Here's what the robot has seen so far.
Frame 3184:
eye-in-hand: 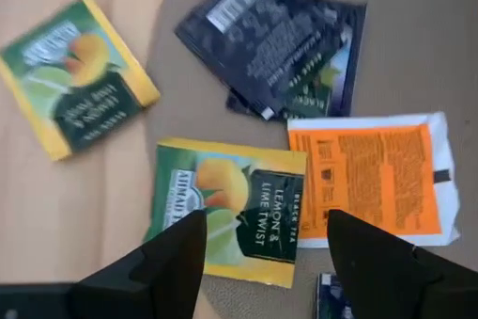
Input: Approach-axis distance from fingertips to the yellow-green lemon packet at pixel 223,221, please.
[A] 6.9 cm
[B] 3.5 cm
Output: B
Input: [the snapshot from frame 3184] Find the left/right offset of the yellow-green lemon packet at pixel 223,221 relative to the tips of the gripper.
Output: 1.9 cm to the left
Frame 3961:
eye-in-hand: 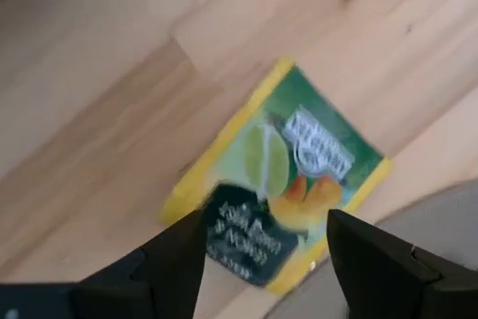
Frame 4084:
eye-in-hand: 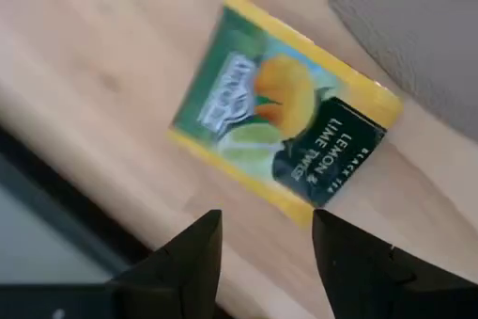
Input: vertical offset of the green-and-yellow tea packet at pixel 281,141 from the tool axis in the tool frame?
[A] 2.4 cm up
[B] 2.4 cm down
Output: A
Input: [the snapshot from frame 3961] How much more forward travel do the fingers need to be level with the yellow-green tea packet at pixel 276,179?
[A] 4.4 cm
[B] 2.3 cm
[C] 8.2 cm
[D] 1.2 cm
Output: D
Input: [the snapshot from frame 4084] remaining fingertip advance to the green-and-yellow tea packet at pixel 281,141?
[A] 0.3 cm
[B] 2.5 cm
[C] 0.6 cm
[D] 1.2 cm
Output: B
